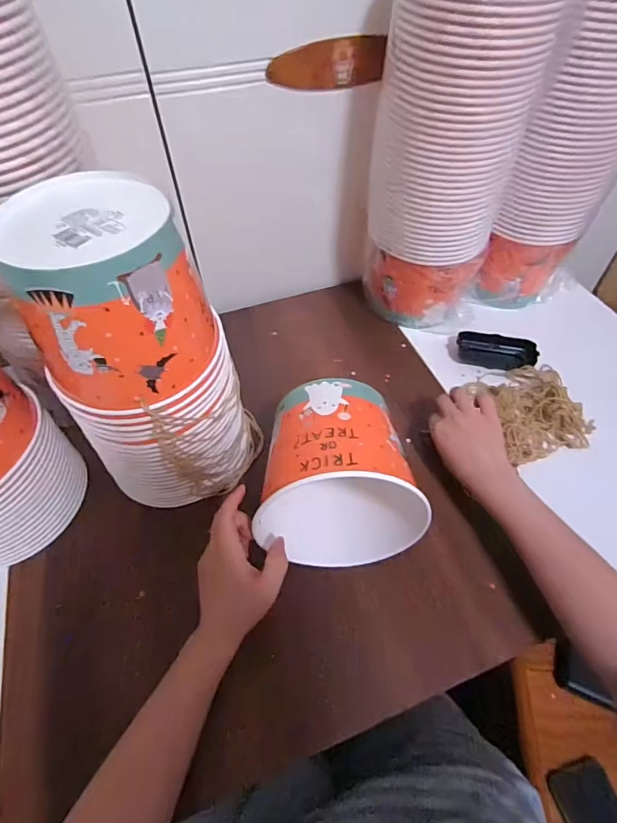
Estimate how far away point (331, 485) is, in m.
0.384
